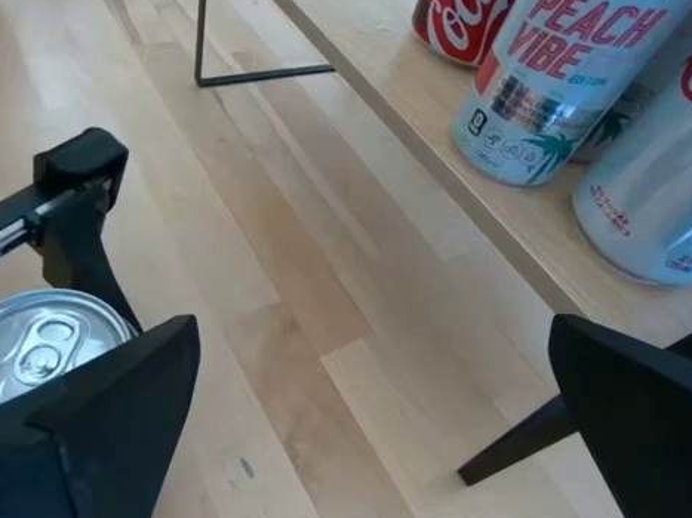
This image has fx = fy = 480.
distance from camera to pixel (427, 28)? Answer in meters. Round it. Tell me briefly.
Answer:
Pixel (427, 28) is at a depth of 0.28 meters.
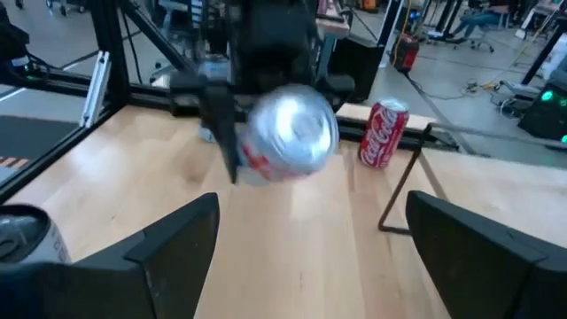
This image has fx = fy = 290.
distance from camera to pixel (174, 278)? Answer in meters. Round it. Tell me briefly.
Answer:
Pixel (174, 278) is at a depth of 0.07 meters.
